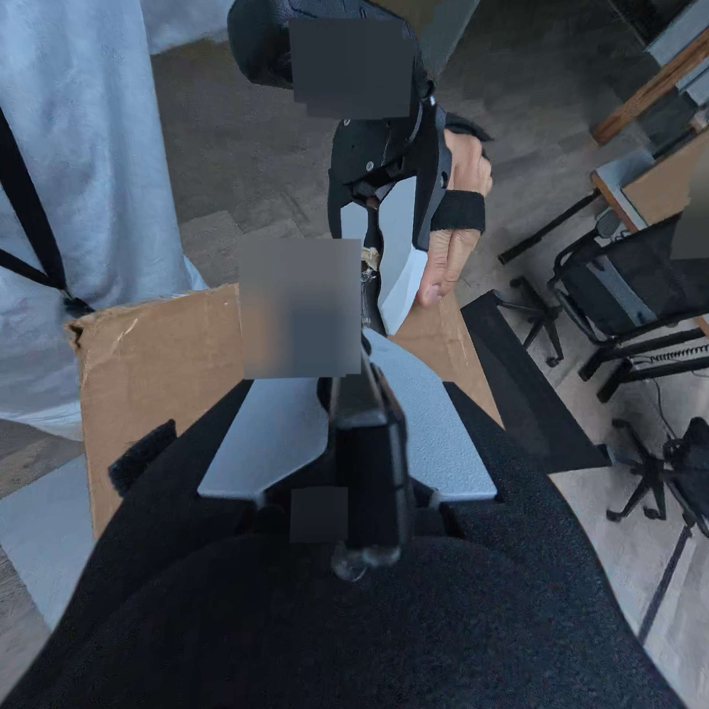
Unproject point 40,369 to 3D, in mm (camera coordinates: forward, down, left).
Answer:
(289, 15, 305)

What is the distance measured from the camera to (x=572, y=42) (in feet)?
13.112

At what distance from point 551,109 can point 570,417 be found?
164.45 inches

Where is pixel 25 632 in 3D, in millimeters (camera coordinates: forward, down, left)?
(941, 880, 1040)

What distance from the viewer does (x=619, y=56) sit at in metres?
4.438

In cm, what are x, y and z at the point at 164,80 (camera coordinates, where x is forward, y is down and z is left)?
(167.8, -154.7, 107.4)

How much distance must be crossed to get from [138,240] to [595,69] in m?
6.279

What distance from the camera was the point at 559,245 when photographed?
255.5 cm

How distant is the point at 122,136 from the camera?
0.239 m

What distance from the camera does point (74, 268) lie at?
25.4cm

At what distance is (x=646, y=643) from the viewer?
5.699 ft

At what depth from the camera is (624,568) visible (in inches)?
72.33

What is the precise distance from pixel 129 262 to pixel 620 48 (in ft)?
25.026

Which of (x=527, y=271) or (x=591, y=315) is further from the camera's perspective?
(x=527, y=271)

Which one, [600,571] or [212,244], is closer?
[600,571]

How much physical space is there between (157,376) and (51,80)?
0.198 metres

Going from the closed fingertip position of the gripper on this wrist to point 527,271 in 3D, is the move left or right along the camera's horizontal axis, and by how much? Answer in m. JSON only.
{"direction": "right", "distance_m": 1.346}

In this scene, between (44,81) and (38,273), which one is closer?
(44,81)

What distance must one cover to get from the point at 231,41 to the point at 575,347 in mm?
2757

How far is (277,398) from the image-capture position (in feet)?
0.283

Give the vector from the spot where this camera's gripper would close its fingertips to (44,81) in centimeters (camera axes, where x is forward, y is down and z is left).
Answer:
(4.2, -16.0, 19.1)

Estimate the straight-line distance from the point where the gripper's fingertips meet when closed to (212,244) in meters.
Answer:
1.634

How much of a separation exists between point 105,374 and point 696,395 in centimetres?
407.7

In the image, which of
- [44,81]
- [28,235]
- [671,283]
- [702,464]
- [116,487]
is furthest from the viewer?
[702,464]

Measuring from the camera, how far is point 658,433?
7.616ft

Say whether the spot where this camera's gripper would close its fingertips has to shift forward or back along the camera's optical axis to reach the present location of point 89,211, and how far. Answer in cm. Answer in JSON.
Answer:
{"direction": "forward", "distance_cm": 9.9}

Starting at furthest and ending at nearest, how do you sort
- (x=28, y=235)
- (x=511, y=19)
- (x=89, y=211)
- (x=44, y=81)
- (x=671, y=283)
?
(x=511, y=19) → (x=671, y=283) → (x=89, y=211) → (x=28, y=235) → (x=44, y=81)
